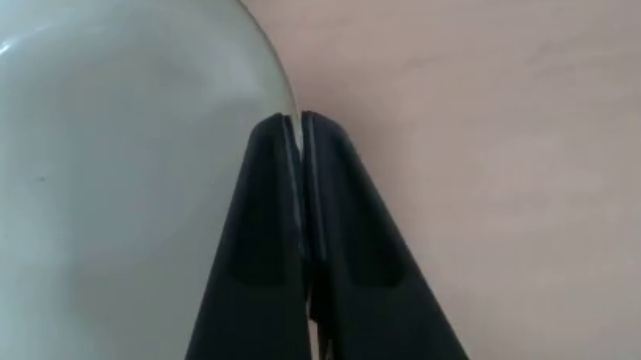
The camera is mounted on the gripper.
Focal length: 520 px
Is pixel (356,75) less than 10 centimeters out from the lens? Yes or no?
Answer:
no
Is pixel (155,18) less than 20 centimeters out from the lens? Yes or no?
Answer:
yes
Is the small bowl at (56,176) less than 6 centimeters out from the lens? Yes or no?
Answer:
no
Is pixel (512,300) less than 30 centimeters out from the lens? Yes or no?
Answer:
yes
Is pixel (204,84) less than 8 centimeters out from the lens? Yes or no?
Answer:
no
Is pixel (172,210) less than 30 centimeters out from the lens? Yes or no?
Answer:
yes
